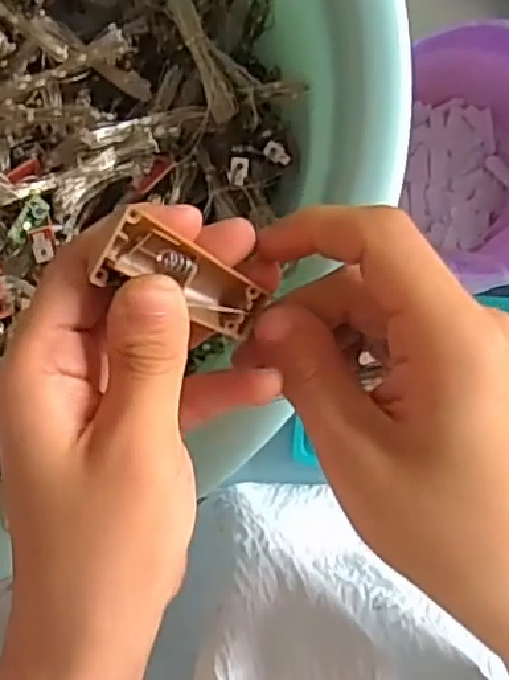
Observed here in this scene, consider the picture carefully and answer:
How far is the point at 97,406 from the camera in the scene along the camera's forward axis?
19.3 cm

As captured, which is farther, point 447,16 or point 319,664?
point 447,16

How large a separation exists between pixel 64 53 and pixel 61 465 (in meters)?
0.216

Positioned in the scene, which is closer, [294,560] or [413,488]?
[413,488]

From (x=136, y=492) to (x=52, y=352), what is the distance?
1.66 inches

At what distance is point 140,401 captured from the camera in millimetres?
185

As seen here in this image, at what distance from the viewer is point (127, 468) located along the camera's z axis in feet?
0.591

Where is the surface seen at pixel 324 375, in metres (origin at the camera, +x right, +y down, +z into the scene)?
(0.018, 0.009, 0.206)

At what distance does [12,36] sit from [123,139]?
68 mm

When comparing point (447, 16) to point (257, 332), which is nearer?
point (257, 332)

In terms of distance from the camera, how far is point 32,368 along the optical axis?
18.8 cm

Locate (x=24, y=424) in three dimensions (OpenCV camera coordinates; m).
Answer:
(-0.058, 0.021, 0.185)

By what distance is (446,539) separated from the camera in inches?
7.76

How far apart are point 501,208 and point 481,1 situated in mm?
114

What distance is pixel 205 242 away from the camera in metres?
0.203

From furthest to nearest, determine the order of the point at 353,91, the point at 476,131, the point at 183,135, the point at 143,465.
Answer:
the point at 476,131 → the point at 183,135 → the point at 353,91 → the point at 143,465

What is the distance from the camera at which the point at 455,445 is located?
0.191m

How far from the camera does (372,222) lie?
0.194 metres

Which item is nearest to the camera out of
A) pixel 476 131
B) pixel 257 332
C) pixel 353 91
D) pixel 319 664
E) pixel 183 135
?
pixel 257 332

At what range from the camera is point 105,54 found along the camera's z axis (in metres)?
0.332

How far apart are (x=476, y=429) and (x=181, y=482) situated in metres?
0.073

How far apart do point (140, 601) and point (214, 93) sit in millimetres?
235

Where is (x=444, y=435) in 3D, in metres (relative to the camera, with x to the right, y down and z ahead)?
(0.046, 0.023, 0.191)
